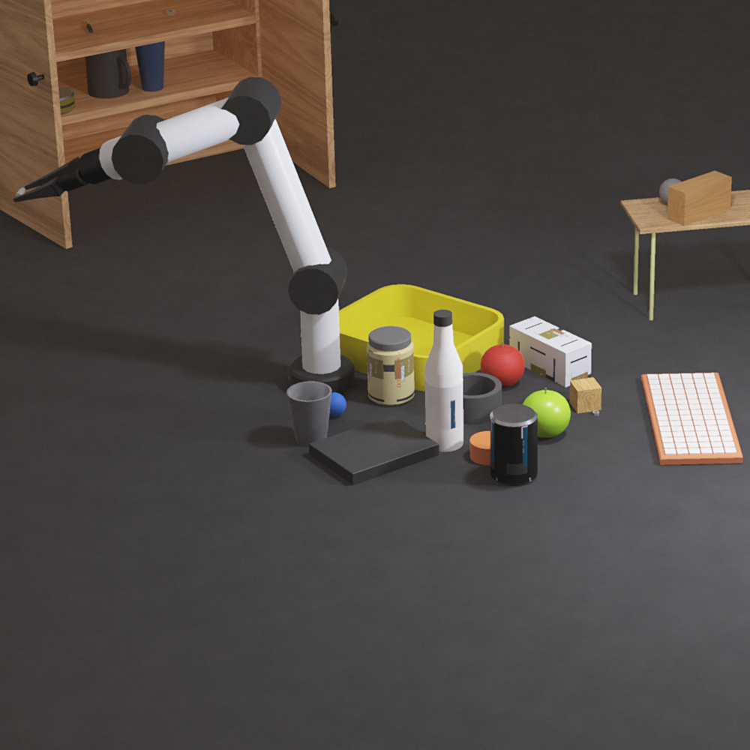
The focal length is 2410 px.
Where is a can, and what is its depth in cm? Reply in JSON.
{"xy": [514, 444], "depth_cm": 373.0}
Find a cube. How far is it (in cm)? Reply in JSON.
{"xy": [585, 395], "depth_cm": 397.2}
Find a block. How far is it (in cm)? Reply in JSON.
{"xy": [699, 198], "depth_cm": 421.9}
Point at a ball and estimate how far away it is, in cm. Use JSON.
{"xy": [337, 405], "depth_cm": 397.0}
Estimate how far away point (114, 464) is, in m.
3.863
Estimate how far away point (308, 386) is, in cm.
391.8
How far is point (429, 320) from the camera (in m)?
4.305
